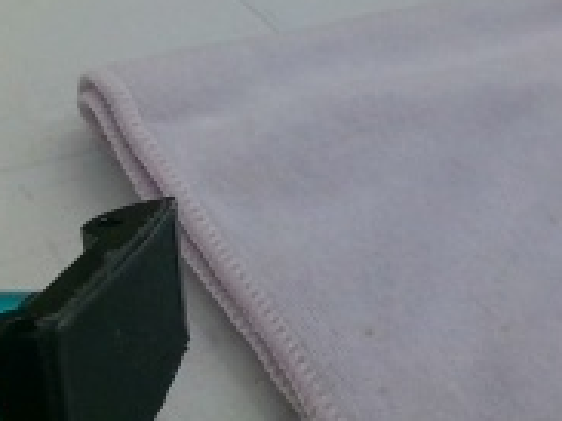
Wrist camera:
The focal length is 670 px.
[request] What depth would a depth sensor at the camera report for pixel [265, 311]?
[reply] approx. 6.2 in
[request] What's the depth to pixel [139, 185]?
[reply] approx. 7.3 in
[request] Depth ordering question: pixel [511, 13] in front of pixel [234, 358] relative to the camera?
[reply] no
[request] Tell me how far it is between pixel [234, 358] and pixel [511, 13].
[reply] approx. 8.5 in
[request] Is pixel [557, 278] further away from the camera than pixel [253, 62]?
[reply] no
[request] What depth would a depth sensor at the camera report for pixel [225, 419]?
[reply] approx. 5.8 in
